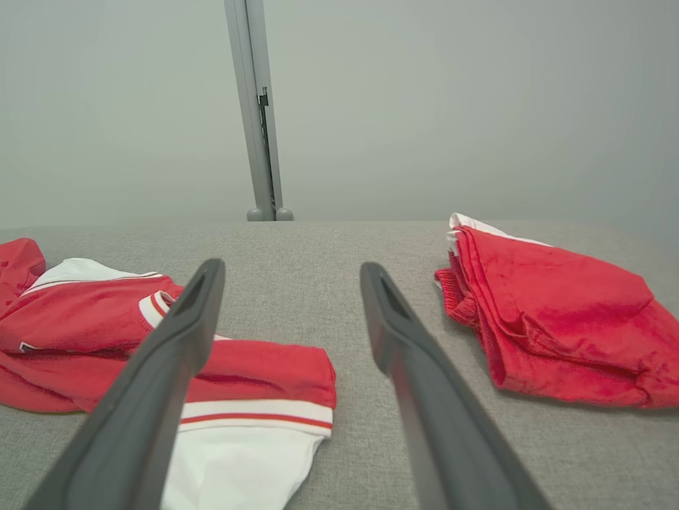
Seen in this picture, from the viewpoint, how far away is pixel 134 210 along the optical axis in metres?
0.807

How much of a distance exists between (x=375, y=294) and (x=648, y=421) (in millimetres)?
258

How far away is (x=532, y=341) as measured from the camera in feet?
0.814

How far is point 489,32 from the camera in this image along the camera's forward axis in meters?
0.585

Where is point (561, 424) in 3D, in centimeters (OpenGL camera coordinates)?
(14.3, -10.9, -23.7)

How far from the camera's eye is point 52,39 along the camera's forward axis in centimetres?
59.7

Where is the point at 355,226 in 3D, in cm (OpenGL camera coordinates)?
(2.0, 4.0, -47.8)

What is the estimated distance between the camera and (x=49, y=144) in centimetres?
71.8

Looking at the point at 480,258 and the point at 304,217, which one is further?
the point at 304,217

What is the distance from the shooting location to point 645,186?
2.333 ft

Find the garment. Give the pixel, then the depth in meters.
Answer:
[71, 312], 0.247 meters

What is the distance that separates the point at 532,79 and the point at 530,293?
0.514m

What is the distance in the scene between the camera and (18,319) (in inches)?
9.17

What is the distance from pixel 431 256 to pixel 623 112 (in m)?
0.528

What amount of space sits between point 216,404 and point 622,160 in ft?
2.672

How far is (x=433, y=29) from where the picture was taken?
1.919 feet

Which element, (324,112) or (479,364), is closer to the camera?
(479,364)
